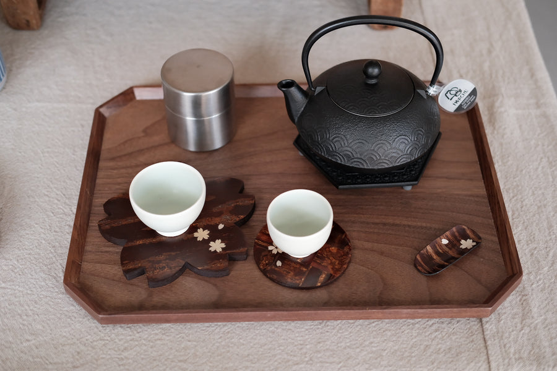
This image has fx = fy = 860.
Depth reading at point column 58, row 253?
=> Roughly 875 mm
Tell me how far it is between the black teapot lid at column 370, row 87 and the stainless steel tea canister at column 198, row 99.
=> Roughly 176 mm
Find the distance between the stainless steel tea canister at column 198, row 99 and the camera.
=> Roughly 874 mm
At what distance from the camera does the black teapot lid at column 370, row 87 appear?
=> Roughly 825 mm
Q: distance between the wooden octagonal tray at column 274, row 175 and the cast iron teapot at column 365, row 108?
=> Roughly 138 mm
